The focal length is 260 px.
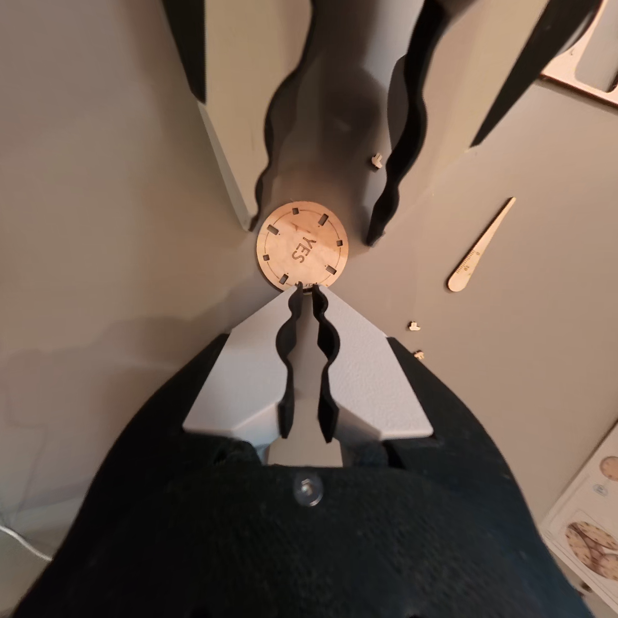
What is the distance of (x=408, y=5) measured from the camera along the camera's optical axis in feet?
0.394

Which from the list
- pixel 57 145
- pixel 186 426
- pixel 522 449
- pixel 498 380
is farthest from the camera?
pixel 522 449

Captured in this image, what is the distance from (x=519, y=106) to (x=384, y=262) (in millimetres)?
103

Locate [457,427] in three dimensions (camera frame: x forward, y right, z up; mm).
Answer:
(65, 37, -30)

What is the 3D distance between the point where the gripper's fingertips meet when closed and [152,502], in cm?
12.0

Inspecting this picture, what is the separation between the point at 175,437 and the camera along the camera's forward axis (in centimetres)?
6.2

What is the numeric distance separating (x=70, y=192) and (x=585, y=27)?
269mm

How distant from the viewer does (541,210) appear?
15.3cm

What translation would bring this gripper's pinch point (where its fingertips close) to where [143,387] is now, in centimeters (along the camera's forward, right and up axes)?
(2.3, -11.2, -6.8)

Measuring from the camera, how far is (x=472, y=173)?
14.5 cm

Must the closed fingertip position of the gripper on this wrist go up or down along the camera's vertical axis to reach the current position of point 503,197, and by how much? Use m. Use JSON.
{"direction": "up", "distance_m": 0.050}

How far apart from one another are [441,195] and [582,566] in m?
0.326

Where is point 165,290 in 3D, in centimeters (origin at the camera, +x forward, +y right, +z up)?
(15.6, -8.6, 1.1)

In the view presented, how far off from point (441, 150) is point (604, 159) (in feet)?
0.434

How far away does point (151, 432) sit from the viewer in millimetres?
63

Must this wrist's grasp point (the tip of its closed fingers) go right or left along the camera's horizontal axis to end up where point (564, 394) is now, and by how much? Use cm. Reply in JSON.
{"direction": "right", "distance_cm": 19.4}

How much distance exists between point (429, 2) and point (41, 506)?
365 mm

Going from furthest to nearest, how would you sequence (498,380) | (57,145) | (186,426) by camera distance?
(498,380) → (57,145) → (186,426)

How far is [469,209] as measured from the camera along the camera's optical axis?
15.1cm

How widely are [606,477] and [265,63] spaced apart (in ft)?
1.156

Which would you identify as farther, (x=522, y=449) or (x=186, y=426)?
(x=522, y=449)

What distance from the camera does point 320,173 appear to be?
0.461 feet

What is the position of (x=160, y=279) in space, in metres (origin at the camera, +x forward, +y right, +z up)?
(0.154, -0.088, 0.017)

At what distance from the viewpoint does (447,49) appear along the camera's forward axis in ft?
0.227

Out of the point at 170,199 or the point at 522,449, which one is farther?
the point at 522,449

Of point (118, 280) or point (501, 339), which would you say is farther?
point (501, 339)

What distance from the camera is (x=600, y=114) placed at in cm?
13.8
